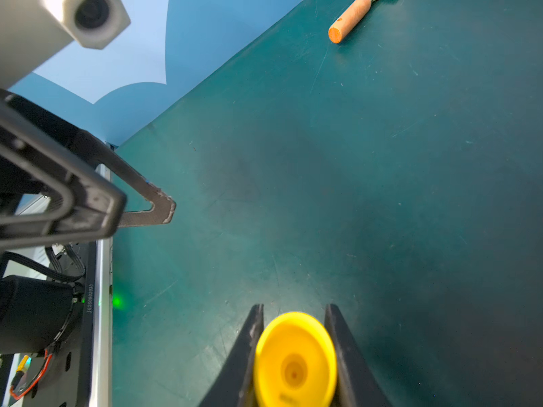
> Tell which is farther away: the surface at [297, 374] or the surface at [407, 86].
the surface at [407, 86]
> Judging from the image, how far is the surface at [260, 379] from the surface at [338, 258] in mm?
132 mm
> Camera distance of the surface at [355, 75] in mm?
274 mm
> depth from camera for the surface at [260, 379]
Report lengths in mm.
73 mm
